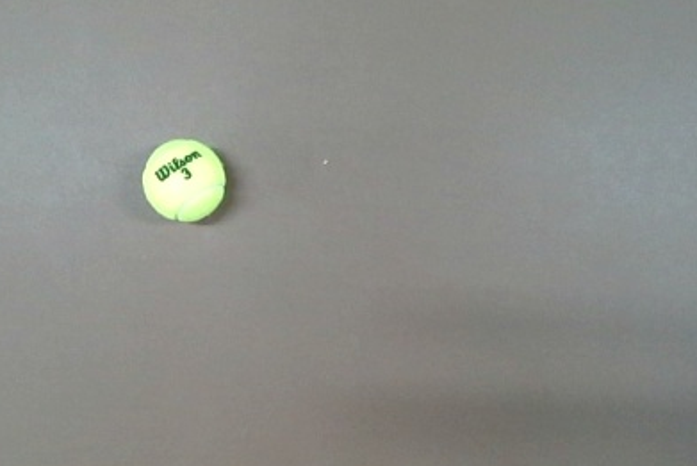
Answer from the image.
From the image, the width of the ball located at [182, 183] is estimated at 7.0 centimeters.
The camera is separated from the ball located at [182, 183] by 56.1 centimeters.
